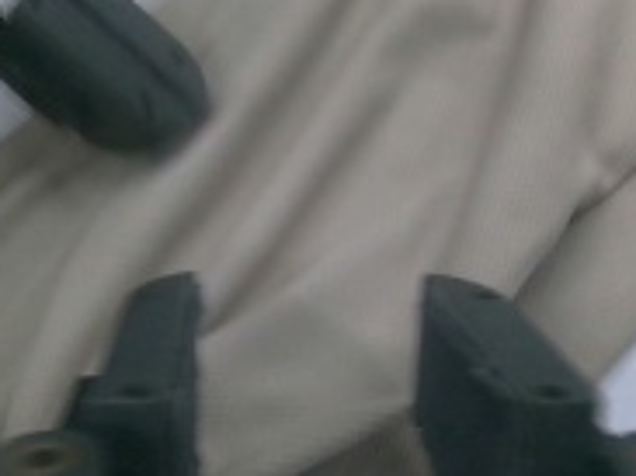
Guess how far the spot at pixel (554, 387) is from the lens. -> 7.4 centimeters.
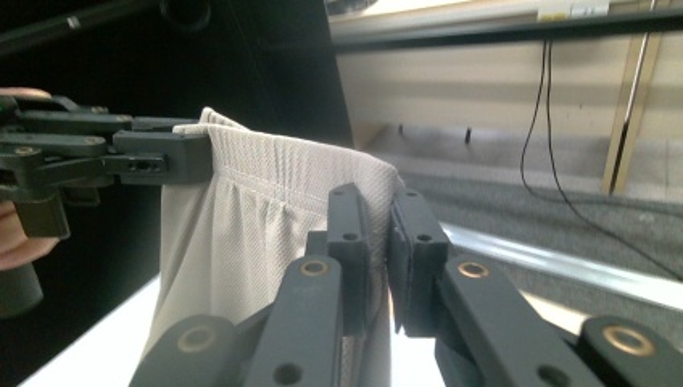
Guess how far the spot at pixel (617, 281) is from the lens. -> 102.4 centimeters.
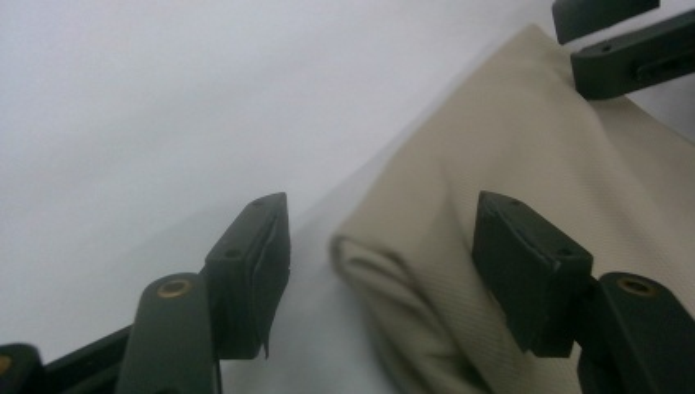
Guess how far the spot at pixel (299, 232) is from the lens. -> 12.1 centimeters.
